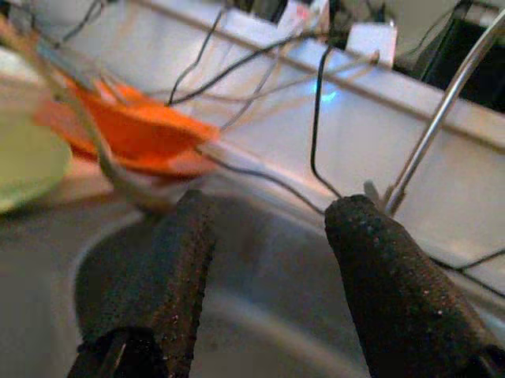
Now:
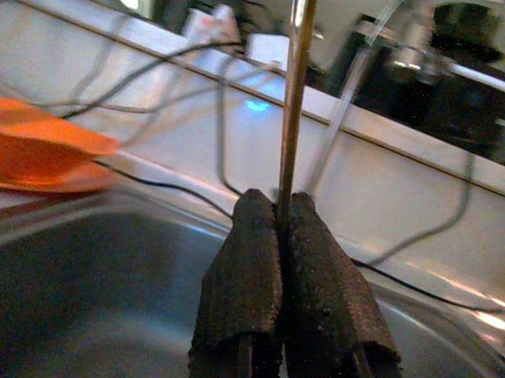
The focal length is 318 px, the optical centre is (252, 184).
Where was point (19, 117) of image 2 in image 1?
[133, 105]
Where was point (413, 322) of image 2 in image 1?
out of view
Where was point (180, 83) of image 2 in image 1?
[275, 75]
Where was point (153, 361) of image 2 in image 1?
[240, 337]
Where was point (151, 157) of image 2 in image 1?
[241, 146]
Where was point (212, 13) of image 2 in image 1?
[307, 3]
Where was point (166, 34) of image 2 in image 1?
[265, 26]
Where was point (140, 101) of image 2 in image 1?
[235, 92]
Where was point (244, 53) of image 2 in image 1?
[344, 43]
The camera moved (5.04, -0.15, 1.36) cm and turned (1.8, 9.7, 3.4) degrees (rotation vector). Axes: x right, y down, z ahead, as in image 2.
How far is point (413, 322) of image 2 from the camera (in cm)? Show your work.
Same point in image 1: out of view, so can't triangulate
Estimated depth ≈ 41.6 cm
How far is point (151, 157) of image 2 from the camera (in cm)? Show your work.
Same point in image 1: (241, 146)
Lens distortion: small
Without the rotation = (241, 146) rotated by (-1.8, -9.7, -3.4) degrees = (184, 158)
Parallax in x = 184 - 151 = 33 px
Pixels from centre = 184 - 252 = -68 px
Depth = (focal length * move right - pixels from centre * move ahead) / parallax = (318 * 5.04 - (-68) * 1.36) / 33 = (1602.72 - (-92.48)) / 33 = 1695.2 / 33 = 51.4 cm
